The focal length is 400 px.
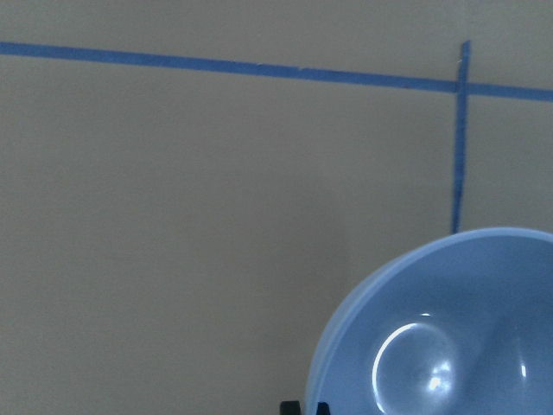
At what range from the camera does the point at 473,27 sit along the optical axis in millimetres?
333

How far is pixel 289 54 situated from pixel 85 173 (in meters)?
0.182

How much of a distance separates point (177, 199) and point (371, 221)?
0.495ft

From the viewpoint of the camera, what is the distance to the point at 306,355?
0.303 m

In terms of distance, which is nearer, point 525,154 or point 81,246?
point 81,246

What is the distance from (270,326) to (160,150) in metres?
0.158

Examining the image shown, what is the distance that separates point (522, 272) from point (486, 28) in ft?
0.771

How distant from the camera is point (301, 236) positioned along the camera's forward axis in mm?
310

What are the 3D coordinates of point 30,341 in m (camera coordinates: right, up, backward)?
(-0.178, -0.095, -0.289)

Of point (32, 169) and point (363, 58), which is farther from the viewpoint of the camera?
point (363, 58)

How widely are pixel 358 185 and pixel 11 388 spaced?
11.60 inches

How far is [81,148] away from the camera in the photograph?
302 mm

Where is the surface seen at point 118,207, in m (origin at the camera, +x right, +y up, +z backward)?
(-0.118, 0.001, -0.301)

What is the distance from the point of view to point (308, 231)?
1.019 ft

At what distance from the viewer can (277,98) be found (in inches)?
12.45

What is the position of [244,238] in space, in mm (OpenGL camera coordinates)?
(-24, -22, -306)

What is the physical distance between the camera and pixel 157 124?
308mm

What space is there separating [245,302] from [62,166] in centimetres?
17.0

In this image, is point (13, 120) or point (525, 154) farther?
point (525, 154)

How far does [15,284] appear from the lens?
29.1cm

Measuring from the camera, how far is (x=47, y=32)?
306 mm
